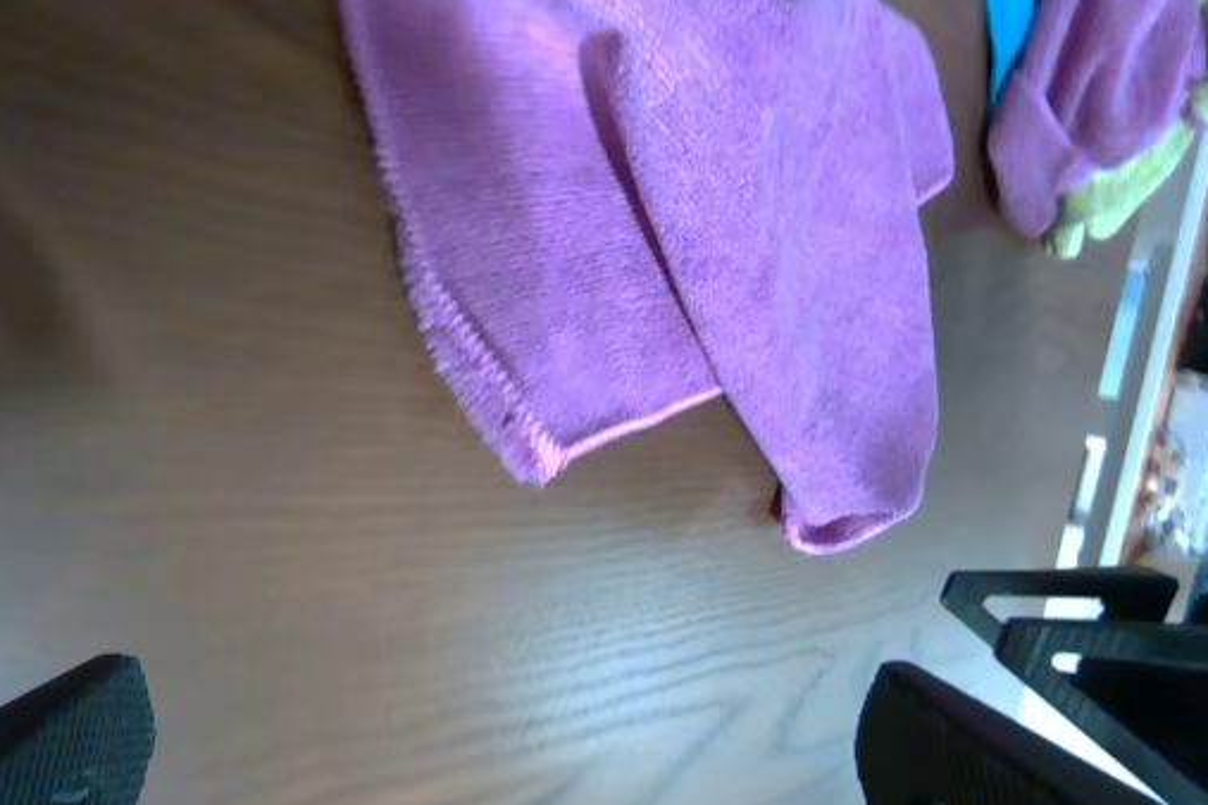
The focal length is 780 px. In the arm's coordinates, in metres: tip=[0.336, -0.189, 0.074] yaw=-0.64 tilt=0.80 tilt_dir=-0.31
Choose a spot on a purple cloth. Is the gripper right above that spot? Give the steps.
Purple cloth: pixel (685, 232)
Spot straight below the gripper: (197, 522)
Error right in the picture ≈ 0.132 m
Error up in the picture ≈ 0.059 m
Picture right, in the arm's axes = (cos(yaw), sin(yaw)) = (cos(-0.64), sin(-0.64)) = (0.802, -0.597)
Picture up, in the arm's axes = (-sin(yaw), cos(yaw)) = (0.597, 0.802)
Move = error right · picture right + error up · picture up = 0.132 · (0.802, -0.597) + 0.059 · (0.597, 0.802) = (0.141, -0.031) m
Goal = tip + move = (0.336, -0.189) + (0.141, -0.031) = (0.477, -0.220) m
Distance to move = √(0.141² + (-0.031)²) = 0.144 m
Lined up (within 0.02 m)? 0.144 ≥ 0.02, so no
